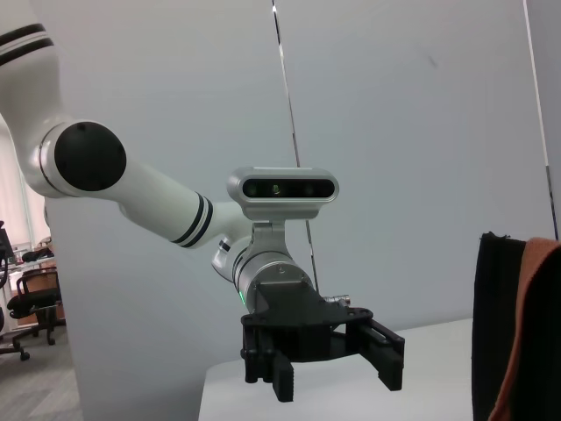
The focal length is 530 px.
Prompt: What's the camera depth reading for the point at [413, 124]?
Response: 0.873 meters

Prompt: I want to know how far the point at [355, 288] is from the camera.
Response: 0.879 meters

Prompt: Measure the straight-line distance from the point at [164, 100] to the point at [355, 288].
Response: 0.430 meters

